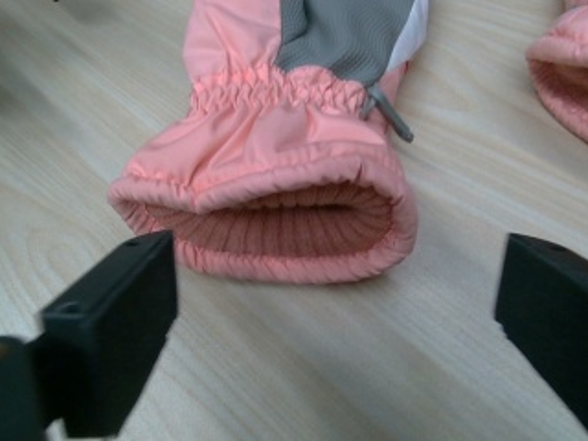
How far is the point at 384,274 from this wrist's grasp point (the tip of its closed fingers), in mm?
44

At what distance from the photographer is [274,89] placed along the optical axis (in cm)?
14.0

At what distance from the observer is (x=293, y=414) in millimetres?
127

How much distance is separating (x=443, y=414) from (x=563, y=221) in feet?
0.28

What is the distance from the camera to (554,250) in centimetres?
8.1

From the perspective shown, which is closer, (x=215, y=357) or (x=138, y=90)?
(x=215, y=357)

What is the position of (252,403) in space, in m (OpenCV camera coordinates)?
(-0.013, 0.060, 0.130)

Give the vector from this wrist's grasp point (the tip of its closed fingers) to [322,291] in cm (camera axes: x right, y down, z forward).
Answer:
(0.1, 1.9, 3.4)

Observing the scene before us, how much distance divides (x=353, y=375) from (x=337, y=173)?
7.2cm

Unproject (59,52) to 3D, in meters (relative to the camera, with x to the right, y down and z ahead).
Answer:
(-0.134, -0.096, 0.228)

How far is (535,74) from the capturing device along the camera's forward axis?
17.5 cm

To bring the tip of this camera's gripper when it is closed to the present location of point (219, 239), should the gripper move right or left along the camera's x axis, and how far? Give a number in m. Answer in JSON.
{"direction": "left", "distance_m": 0.036}

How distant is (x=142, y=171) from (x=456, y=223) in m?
0.11

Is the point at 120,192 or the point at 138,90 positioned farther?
the point at 138,90

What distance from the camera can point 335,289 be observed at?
0.15 m

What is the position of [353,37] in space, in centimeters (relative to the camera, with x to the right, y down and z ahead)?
(2.4, -7.3, 15.8)

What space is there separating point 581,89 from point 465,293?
4.05 inches

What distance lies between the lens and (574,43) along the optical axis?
14.6 centimetres

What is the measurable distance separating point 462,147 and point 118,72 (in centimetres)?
17.9

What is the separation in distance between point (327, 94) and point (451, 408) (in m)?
0.11

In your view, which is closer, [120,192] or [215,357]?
[120,192]

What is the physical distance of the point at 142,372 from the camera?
7.5cm

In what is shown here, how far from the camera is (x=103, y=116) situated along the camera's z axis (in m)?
0.20

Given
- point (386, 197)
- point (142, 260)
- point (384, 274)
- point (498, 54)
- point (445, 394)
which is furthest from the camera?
point (498, 54)

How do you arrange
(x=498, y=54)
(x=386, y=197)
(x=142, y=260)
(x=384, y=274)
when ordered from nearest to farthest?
(x=142, y=260) → (x=386, y=197) → (x=384, y=274) → (x=498, y=54)

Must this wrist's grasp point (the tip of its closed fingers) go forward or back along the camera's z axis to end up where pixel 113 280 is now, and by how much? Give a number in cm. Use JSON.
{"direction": "back", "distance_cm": 4.3}

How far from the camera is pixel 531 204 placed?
0.508 feet
